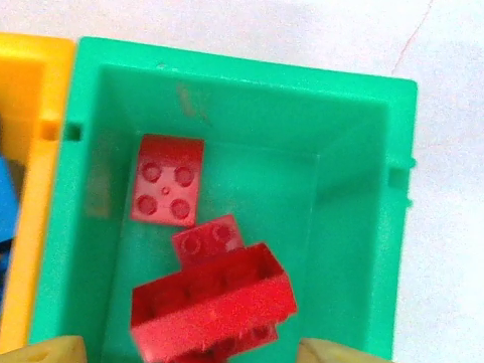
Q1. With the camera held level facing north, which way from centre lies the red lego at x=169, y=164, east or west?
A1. west

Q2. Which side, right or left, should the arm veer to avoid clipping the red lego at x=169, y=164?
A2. right

